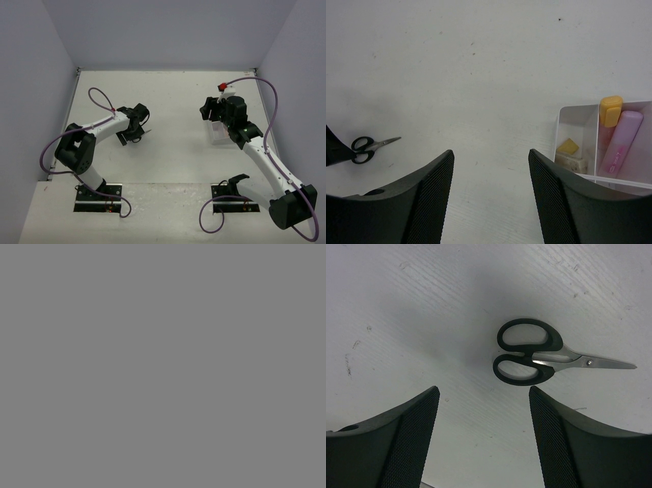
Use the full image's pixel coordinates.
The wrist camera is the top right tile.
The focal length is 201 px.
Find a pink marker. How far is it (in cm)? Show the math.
Pixel: (621, 142)
Edges: (610, 140), (629, 147)
Size in the image = √((629 - 610)² + (147 - 140)²) = 20 px
Real size ≈ 2.5 cm
Depth = focal length · real size / size in the image = 201 · 2.5 / 20 = 25.1 cm
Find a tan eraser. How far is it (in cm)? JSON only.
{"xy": [568, 146], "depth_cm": 32.1}
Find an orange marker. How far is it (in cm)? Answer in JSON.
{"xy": [610, 109], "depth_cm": 23.0}
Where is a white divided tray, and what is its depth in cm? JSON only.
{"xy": [575, 108], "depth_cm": 27.9}
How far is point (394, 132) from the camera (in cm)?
42.1
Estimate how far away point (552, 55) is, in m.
0.388
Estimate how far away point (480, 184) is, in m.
0.353
